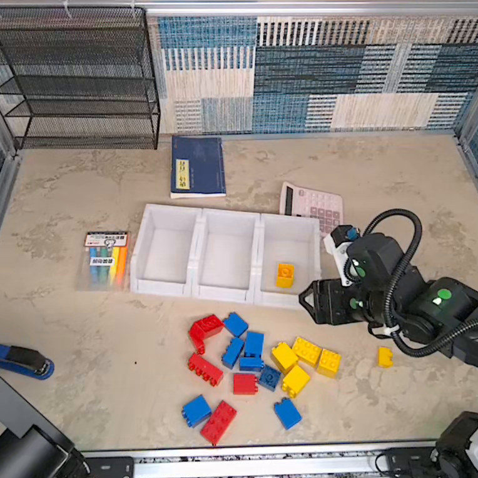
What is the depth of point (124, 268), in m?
0.973
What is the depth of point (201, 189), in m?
1.125
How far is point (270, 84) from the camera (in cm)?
115.5
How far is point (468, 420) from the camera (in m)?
0.685
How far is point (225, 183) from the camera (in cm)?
112.6
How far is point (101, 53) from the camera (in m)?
1.069
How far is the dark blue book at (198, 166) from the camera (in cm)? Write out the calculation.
Edges: (171, 166), (224, 166)
Physical size ~ 12.7 cm
Size in the image = 224 - 171 = 53 px
Focal length ~ 470 px
Depth = focal length * physical size / size in the image = 470 * 12.7 / 53 = 112.6 cm
